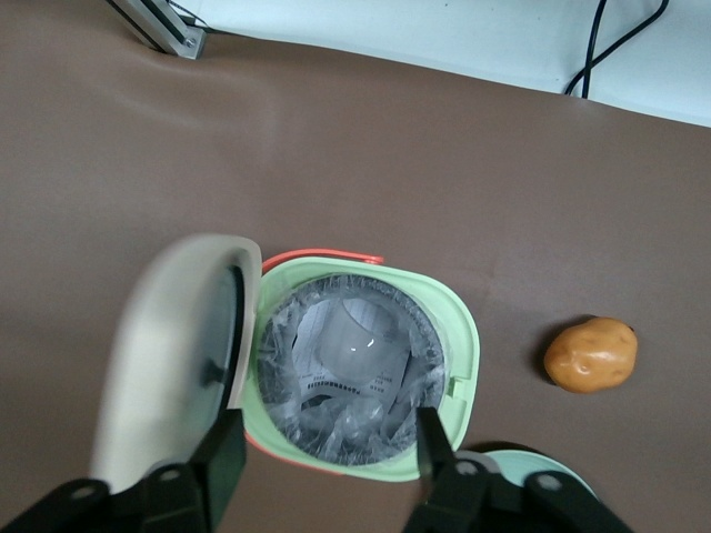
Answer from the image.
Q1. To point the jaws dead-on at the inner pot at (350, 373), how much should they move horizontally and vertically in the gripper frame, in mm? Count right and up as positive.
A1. [2, -43]

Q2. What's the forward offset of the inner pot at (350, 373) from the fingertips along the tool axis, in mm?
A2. 149

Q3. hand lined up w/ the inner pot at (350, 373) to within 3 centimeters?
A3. Nope.

